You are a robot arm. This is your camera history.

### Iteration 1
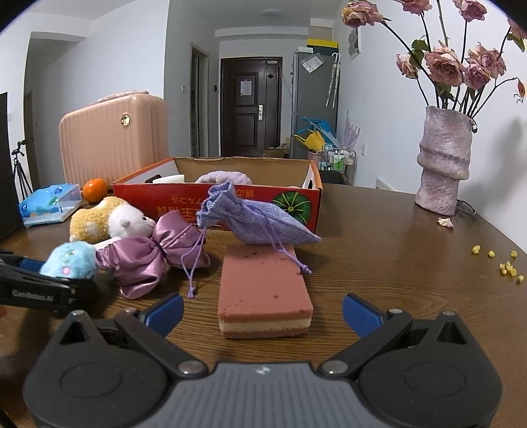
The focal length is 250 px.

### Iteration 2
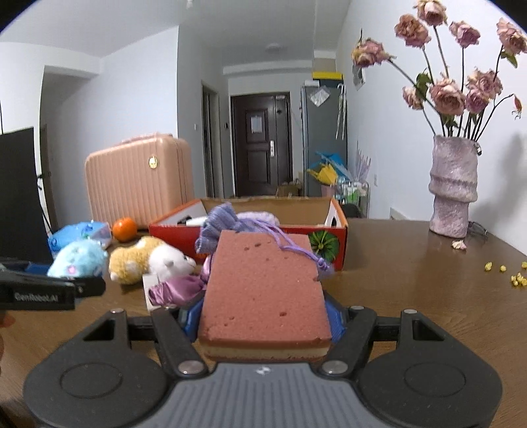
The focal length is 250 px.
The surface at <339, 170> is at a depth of 243 cm.
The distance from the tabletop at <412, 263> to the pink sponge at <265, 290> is 35 cm.
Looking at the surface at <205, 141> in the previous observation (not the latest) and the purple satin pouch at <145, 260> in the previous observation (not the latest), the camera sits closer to the purple satin pouch at <145, 260> in the previous observation (not the latest).
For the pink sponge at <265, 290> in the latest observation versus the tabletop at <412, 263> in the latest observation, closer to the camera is the pink sponge.
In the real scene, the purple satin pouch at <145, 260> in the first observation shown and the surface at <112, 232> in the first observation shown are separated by 12 cm, point to point.
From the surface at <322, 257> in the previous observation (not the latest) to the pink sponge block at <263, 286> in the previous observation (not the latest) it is 13 cm.
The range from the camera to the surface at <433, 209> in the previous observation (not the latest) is 46 cm.
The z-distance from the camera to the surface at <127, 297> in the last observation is 31 cm.
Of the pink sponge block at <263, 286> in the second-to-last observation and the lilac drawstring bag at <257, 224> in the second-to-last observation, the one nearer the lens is the pink sponge block.
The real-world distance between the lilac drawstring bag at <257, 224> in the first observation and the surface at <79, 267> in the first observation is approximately 18 cm.
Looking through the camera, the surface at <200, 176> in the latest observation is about 336 cm away.
